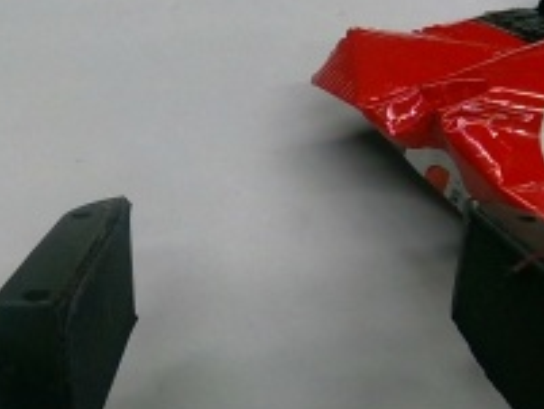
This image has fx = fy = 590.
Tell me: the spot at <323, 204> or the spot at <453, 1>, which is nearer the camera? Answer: The spot at <323, 204>.
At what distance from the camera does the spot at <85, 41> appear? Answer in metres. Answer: About 0.177 m.
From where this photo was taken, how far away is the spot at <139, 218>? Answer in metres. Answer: About 0.138 m.
